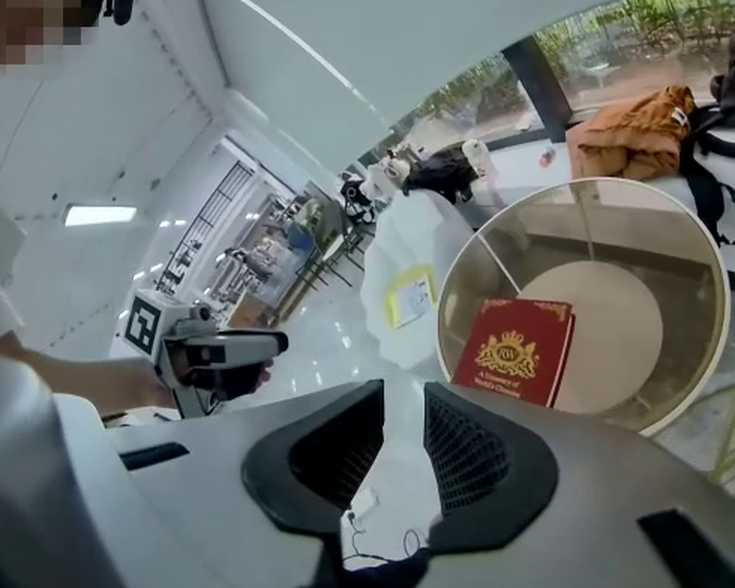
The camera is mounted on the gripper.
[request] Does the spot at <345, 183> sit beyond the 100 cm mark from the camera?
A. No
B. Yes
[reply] B
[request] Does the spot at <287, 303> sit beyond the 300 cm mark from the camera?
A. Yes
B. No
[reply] A
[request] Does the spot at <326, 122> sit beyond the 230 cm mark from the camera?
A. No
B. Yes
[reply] A
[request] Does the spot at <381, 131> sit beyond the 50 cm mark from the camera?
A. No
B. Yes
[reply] B
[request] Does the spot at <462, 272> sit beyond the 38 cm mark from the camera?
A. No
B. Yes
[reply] B
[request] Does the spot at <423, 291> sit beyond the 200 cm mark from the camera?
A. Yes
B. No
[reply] B
